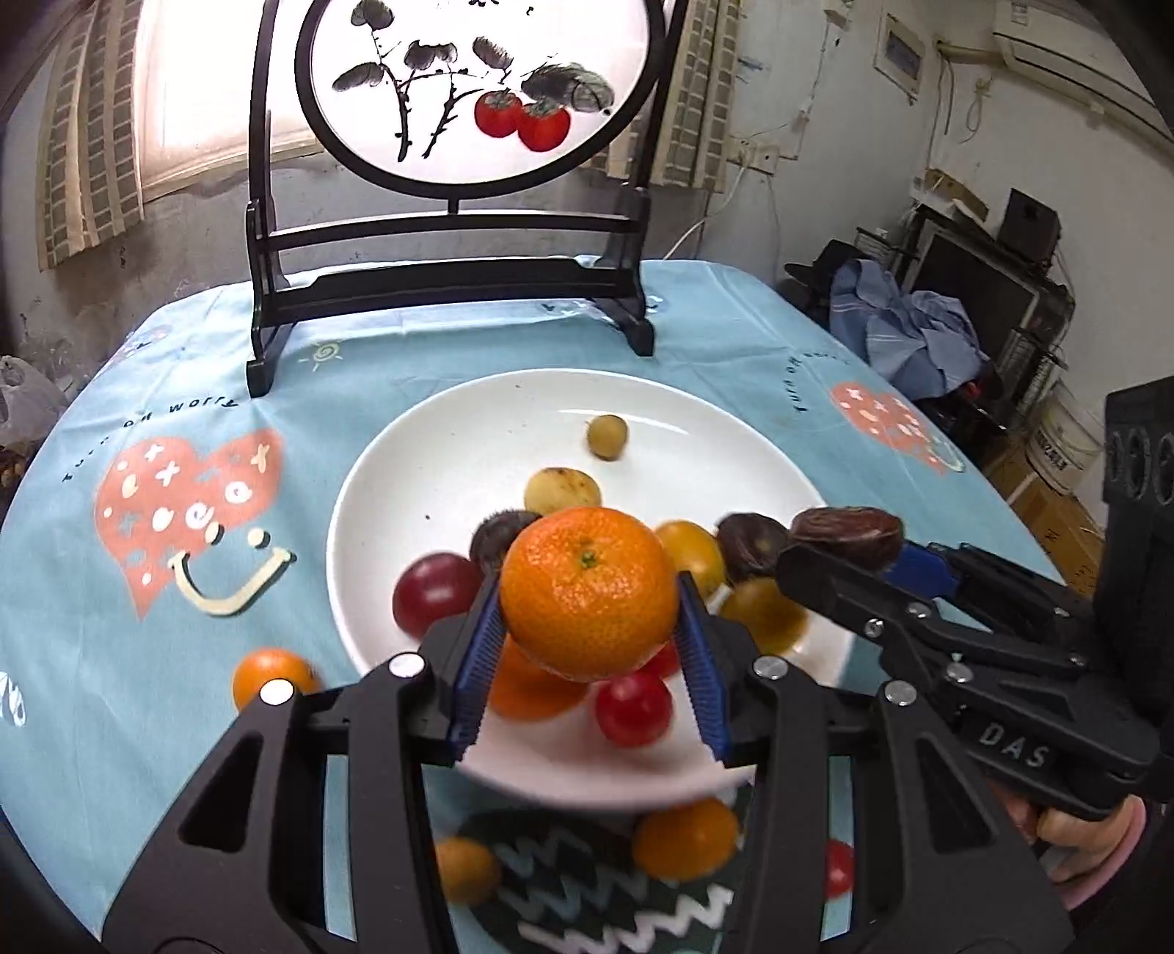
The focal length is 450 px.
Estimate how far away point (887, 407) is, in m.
0.387
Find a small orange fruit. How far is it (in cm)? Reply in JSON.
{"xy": [588, 581], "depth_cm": 9.9}
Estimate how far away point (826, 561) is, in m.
0.117
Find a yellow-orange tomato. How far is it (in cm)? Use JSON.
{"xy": [687, 842], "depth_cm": 10.8}
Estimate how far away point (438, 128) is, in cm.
27.4
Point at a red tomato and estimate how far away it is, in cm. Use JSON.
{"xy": [442, 584], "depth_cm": 15.7}
